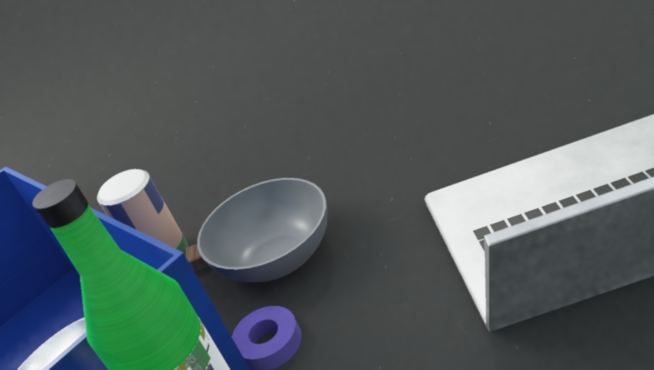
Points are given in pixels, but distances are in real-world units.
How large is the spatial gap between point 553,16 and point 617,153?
39.7cm

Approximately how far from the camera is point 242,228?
0.852 meters

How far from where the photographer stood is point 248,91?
120.9 centimetres

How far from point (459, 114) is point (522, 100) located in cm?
8.5

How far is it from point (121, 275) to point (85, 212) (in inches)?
2.07

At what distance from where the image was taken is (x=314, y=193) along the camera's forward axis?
820mm

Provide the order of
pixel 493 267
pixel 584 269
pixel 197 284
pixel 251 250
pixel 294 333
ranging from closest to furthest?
1. pixel 493 267
2. pixel 584 269
3. pixel 197 284
4. pixel 294 333
5. pixel 251 250

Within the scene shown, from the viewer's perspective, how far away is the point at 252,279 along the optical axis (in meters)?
0.747

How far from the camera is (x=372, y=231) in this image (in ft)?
2.633

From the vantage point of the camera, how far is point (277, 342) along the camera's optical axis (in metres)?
0.682

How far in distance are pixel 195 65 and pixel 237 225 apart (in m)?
0.621

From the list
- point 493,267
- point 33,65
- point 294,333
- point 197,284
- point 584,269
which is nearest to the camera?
point 493,267

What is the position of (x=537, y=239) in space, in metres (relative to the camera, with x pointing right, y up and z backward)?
(0.143, -0.037, -0.471)

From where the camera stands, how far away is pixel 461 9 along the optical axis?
1.208 metres

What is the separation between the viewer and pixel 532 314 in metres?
0.618

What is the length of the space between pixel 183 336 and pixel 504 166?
449 mm

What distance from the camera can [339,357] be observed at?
0.668m

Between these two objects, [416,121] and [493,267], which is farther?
[416,121]

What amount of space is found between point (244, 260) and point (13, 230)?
295 millimetres

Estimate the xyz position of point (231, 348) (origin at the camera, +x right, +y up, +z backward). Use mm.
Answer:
(-89, -153, -650)

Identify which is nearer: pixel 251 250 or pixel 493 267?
pixel 493 267

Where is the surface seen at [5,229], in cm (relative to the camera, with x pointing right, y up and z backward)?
(-39.6, -5.5, -85.2)
